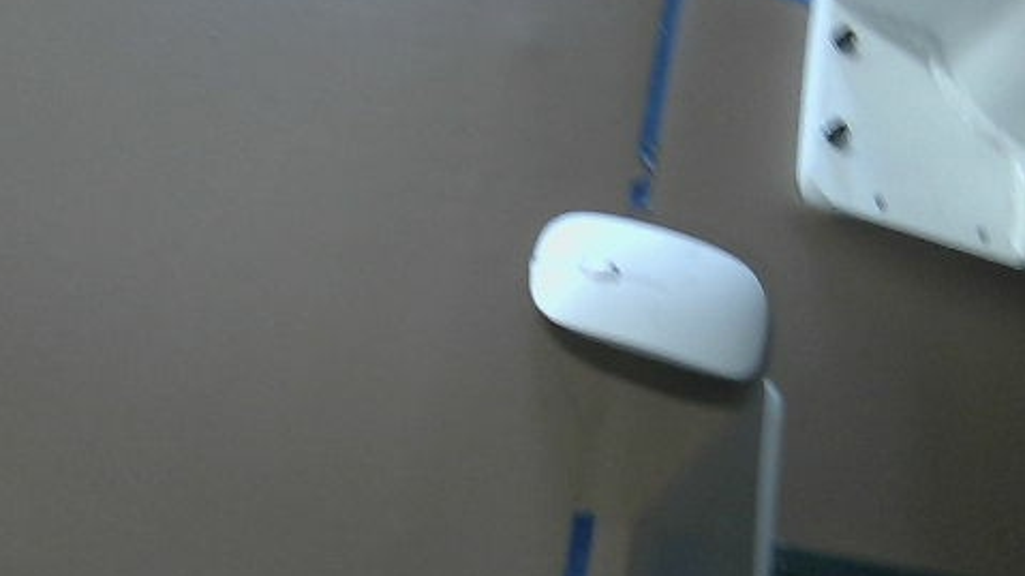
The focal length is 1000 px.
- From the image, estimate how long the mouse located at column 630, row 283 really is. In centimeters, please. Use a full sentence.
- The longest visible dimension of the mouse located at column 630, row 283 is 11.1cm.
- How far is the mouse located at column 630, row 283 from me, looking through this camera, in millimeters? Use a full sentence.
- Seen from the camera, the mouse located at column 630, row 283 lies at a depth of 428mm.
